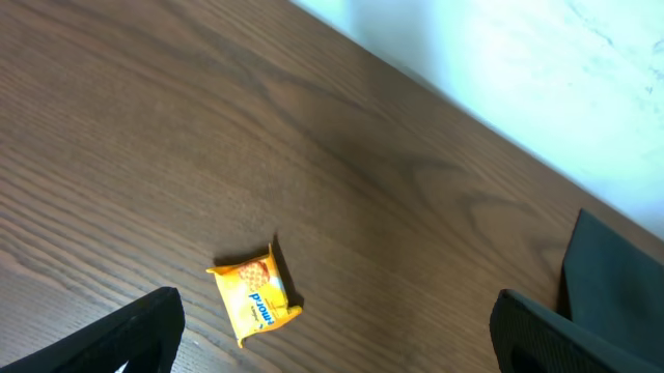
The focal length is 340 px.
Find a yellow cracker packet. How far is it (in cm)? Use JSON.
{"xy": [250, 284], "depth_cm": 29.4}
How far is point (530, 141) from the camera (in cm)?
42.9
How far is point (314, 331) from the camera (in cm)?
32.8
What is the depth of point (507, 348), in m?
0.087
